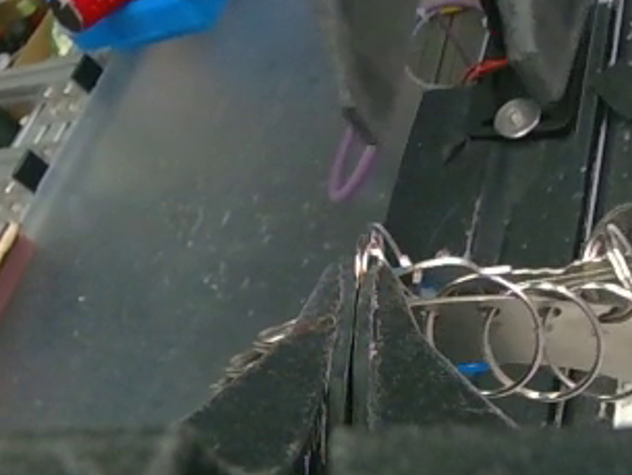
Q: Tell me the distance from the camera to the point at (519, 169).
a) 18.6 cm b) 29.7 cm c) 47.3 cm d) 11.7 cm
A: c)
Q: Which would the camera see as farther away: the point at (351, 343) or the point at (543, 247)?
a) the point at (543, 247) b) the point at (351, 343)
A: a)
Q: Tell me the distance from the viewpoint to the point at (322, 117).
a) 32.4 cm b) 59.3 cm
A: b)
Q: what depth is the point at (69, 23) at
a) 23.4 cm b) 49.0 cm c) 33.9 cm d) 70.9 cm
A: d)
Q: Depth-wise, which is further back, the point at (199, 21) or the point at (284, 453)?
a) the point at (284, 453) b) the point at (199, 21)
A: b)
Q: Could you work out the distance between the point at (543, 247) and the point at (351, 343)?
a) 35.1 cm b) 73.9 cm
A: a)
